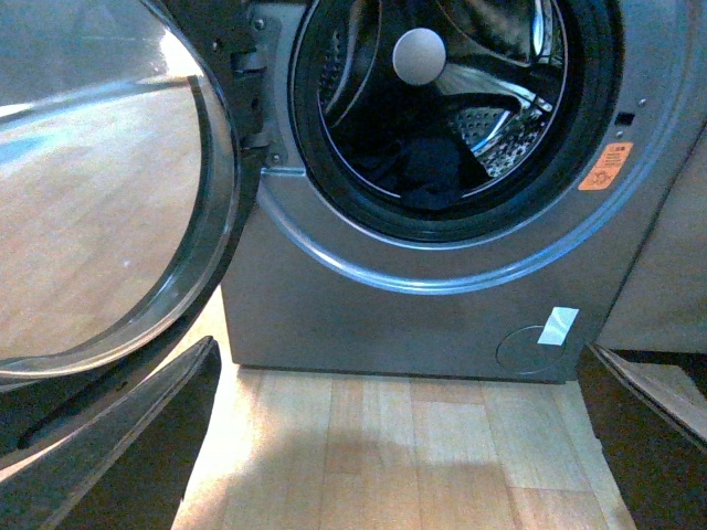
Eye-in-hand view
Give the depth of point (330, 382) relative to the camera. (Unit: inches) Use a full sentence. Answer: The depth of point (330, 382) is 30.5 in.
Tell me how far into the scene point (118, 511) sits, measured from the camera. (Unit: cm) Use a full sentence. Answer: The z-distance from the camera to point (118, 511) is 6.6 cm.
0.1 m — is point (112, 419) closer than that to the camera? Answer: yes
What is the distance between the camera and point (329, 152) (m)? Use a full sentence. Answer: The estimated depth of point (329, 152) from the camera is 0.605 m.
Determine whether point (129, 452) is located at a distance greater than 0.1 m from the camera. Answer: no
